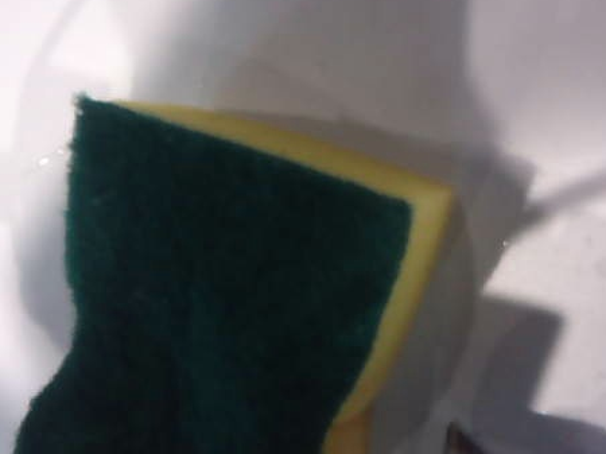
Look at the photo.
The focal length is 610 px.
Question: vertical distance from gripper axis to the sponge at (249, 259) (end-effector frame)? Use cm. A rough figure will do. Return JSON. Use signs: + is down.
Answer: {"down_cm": -2}

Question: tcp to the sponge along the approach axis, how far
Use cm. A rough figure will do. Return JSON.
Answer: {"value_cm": 2}

